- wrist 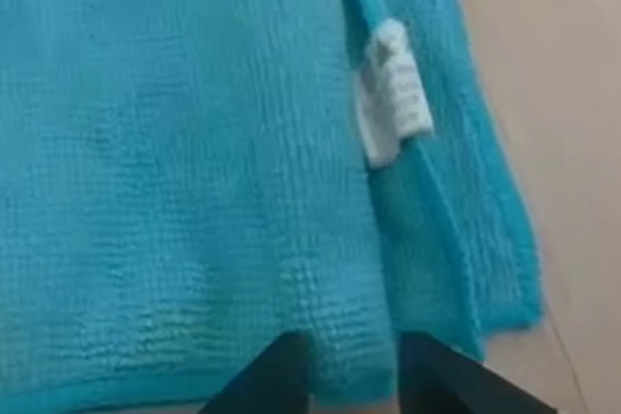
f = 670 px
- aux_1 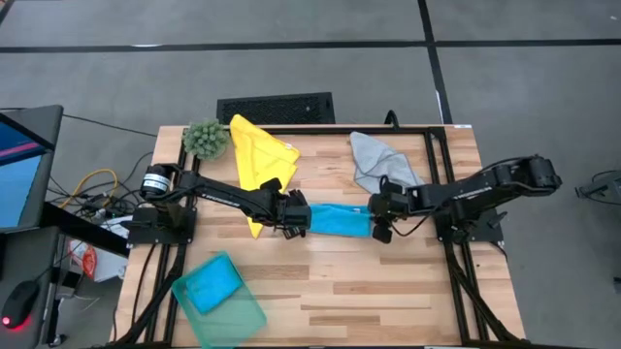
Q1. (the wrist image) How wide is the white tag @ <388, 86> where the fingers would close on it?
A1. 1.2cm.

